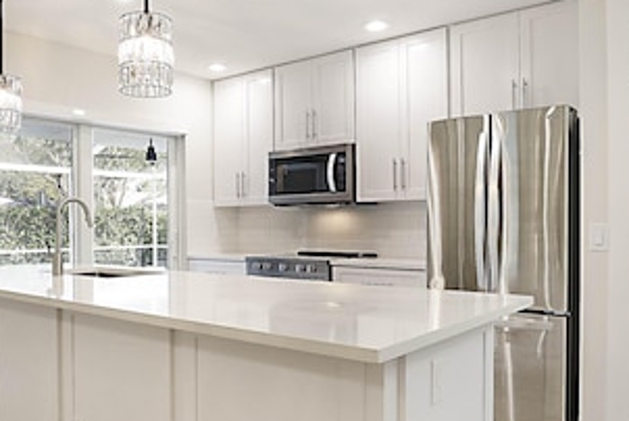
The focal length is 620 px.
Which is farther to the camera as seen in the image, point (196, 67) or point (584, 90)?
point (196, 67)

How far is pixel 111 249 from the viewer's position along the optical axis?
491cm

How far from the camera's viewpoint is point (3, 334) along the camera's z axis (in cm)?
278

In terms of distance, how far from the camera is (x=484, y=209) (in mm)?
3358

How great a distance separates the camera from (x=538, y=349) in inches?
124

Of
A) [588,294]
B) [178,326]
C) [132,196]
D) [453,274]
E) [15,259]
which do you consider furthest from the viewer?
[132,196]

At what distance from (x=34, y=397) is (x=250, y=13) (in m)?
2.55

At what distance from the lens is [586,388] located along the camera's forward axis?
9.42 feet

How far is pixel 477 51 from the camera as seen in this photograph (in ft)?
13.3

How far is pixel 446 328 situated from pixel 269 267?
327cm

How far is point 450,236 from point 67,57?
9.70 ft

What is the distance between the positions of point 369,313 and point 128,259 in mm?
3722

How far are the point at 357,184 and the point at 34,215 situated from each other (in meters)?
2.38

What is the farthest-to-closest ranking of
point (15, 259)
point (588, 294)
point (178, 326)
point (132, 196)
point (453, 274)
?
point (132, 196) → point (15, 259) → point (453, 274) → point (588, 294) → point (178, 326)

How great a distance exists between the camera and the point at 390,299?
2.11 metres

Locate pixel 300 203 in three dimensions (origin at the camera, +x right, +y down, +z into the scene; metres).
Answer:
(-0.12, -0.05, 4.86)

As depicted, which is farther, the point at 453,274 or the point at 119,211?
the point at 119,211

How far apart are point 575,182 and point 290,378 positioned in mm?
2177

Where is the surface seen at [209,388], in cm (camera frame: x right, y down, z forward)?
(-33, 55, 186)

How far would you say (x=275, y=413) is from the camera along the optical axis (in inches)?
66.9

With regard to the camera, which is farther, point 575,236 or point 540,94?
point 540,94

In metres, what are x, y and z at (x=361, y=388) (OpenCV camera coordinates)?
(0.11, 0.44, 1.53)

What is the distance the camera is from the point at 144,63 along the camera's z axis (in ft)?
7.44
